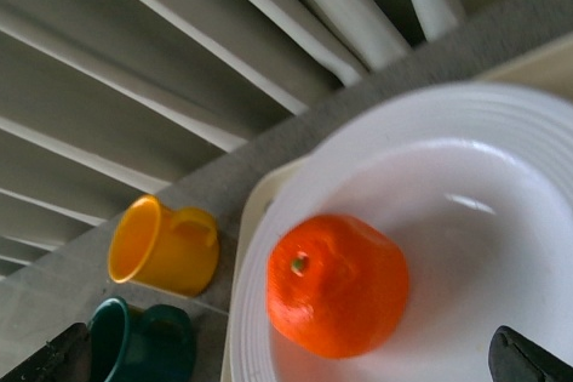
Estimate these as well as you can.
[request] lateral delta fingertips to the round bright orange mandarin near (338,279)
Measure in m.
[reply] 0.032 m to the right.
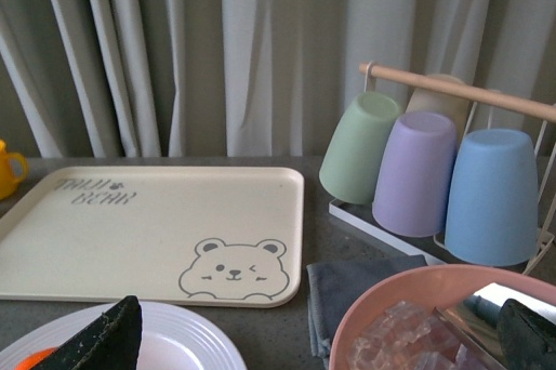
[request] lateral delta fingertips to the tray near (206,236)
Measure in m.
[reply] 0.103 m to the left.
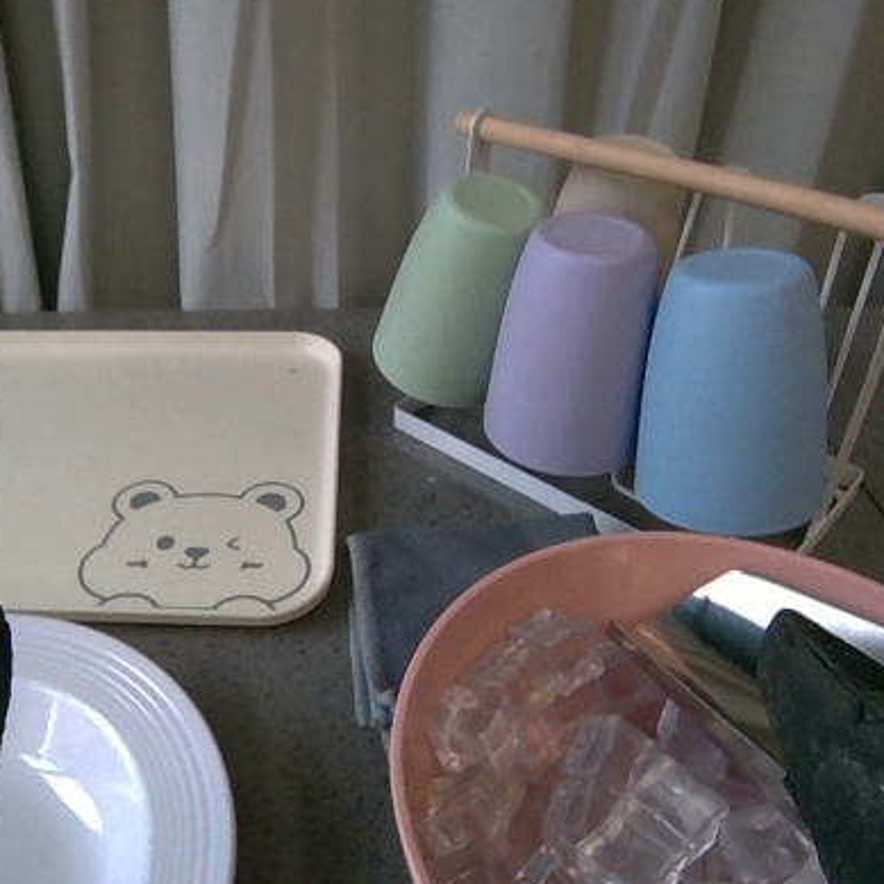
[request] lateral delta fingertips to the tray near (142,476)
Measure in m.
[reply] 0.106 m to the left.
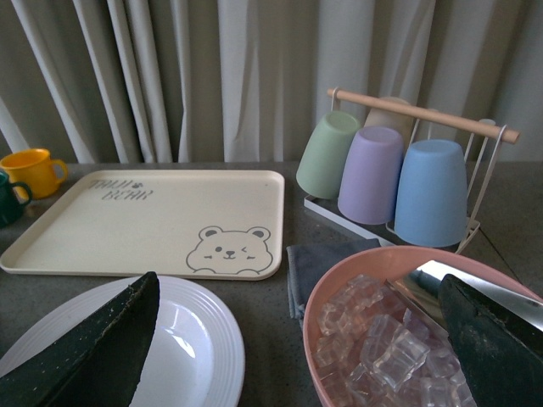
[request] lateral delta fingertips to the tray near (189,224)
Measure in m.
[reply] 0.135 m to the left.
